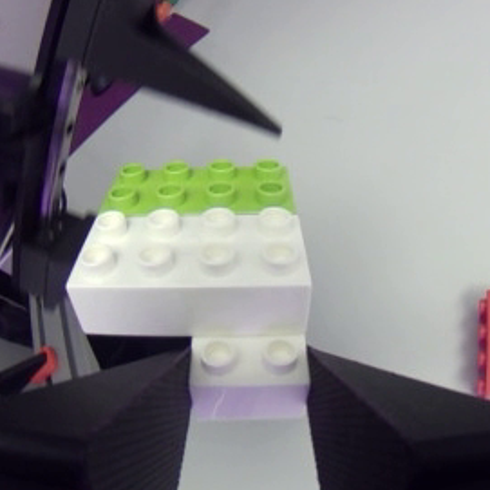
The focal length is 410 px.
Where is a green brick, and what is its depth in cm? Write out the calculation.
Pixel: (185, 188)
Opposite edges: (110, 188), (287, 185)
Apparent size = sqrt((287 - 110)^2 + (188 - 185)^2) = 177 px
True size ≈ 6.1 cm
Depth = focal length * true size / apparent size = 410 * 6.1 / 177 = 14.1 cm
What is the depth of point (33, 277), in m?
0.172
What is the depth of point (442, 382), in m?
0.228
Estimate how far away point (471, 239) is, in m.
0.260
